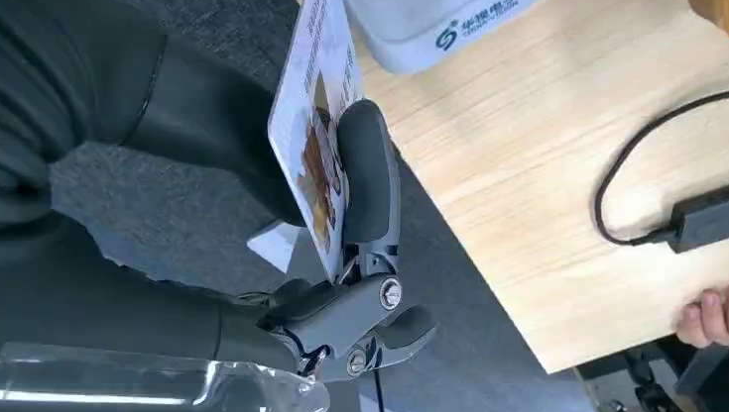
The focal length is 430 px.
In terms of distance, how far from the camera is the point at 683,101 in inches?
10.39

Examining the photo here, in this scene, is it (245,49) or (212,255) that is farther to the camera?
(212,255)

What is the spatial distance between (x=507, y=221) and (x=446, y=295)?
4.797 ft

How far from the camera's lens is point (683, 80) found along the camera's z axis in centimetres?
25.4

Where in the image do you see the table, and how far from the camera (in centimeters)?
(621, 298), 41.8 centimeters

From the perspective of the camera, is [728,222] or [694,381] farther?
[694,381]

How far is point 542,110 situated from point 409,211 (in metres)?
1.10

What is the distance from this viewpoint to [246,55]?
0.95 m

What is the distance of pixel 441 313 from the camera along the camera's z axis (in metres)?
1.81

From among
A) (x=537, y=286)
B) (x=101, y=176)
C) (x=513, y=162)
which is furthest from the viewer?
(x=101, y=176)

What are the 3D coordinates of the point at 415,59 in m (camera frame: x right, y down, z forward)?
(0.022, -0.064, 0.190)

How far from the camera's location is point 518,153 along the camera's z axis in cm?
27.3

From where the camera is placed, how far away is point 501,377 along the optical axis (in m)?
2.38

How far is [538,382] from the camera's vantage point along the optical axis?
249.9 centimetres

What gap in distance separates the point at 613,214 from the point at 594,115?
0.346 ft

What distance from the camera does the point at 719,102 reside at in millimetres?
270

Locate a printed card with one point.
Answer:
[315, 139]

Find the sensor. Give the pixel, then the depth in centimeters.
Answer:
(442,10), 17.6 centimeters

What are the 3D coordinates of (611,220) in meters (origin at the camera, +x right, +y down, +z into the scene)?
(0.190, 0.011, 0.336)

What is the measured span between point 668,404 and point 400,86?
1881mm
